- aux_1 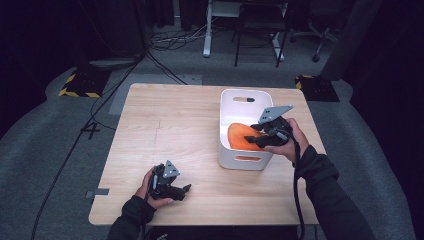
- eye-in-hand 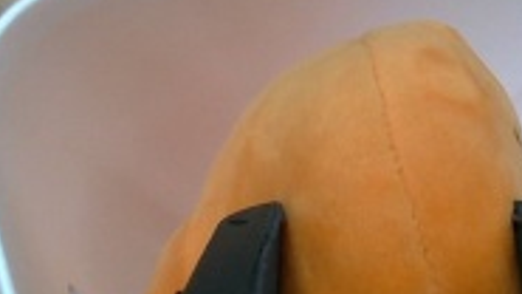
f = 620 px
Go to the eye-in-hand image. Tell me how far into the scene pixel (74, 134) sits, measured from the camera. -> 15.6 cm
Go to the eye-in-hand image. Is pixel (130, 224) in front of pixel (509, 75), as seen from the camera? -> yes
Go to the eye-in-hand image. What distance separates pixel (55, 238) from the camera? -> 14.5 cm
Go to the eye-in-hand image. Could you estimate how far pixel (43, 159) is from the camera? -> 14.5 cm
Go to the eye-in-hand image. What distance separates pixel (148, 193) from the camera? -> 19.0 cm
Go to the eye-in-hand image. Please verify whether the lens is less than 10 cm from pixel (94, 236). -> no
